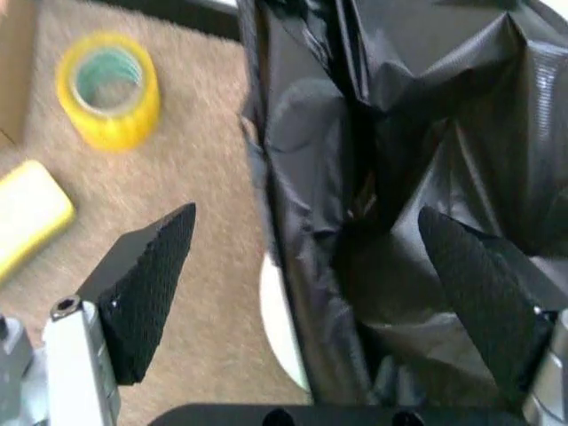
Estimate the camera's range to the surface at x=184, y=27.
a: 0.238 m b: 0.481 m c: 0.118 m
b
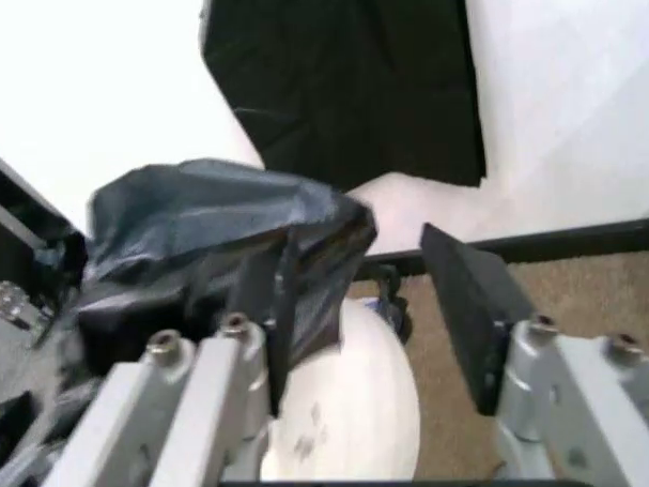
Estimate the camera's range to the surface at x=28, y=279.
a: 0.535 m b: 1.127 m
b
